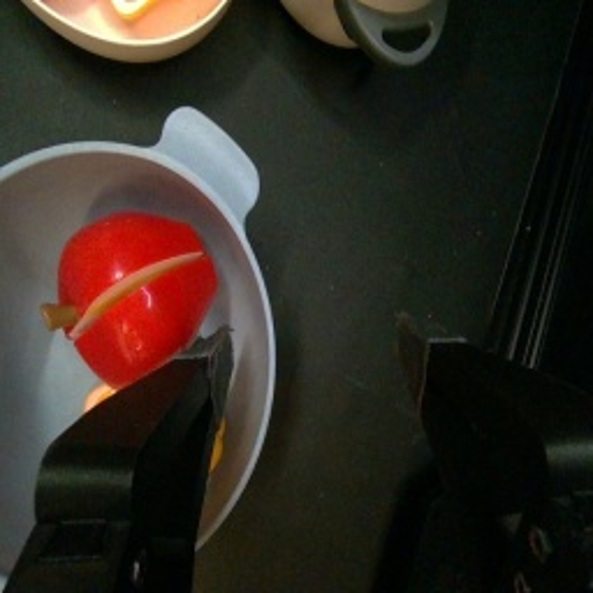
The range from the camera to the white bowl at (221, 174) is 184 mm.
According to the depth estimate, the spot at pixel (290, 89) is 239 mm from the camera.
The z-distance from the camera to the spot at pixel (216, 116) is 223 mm.
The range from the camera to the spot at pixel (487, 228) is 288 mm.
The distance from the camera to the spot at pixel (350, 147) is 253 mm.
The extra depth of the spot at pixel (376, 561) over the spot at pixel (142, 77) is 42 mm.
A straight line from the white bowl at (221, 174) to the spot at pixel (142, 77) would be 76 mm long.
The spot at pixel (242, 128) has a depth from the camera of 229 mm.
